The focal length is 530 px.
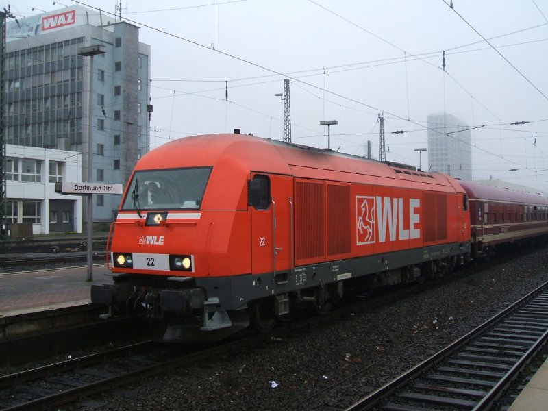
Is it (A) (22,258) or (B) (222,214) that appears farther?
(A) (22,258)

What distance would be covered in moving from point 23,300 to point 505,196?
22914 mm

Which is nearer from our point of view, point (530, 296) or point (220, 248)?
point (220, 248)

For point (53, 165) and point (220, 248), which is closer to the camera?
point (220, 248)

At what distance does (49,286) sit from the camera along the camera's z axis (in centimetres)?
1184

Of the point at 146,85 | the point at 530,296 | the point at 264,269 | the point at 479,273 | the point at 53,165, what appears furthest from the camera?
the point at 146,85

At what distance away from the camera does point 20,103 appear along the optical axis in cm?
6028

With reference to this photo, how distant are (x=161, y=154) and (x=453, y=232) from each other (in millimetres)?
11524

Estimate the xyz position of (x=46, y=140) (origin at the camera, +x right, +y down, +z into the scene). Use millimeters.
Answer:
(-25095, -7154, 58094)

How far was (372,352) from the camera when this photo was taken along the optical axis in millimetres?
8906

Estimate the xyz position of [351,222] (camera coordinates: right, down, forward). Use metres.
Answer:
(1.63, 0.35, 11.10)

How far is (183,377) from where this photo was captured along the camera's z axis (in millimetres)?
7406

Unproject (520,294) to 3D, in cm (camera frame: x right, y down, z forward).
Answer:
(687, 250, 1467)

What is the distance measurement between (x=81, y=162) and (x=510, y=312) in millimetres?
45874

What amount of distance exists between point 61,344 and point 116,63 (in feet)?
168

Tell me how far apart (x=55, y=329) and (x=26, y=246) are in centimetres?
2259

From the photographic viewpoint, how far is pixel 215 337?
809 cm

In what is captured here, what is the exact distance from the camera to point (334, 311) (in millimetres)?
11656

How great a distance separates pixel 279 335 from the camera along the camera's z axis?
9688mm

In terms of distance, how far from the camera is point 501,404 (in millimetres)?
6676

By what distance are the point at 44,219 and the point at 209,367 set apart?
42.5 m

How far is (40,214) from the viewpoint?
1806 inches

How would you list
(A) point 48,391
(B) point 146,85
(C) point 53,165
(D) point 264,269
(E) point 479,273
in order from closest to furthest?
(A) point 48,391 → (D) point 264,269 → (E) point 479,273 → (C) point 53,165 → (B) point 146,85
